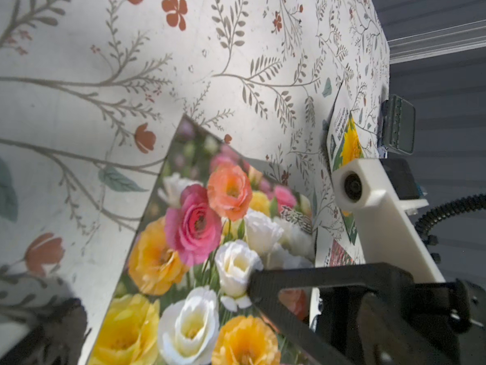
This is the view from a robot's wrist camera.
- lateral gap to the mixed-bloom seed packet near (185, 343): 0.6 inches left
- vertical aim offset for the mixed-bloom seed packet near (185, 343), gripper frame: 1.7 inches down
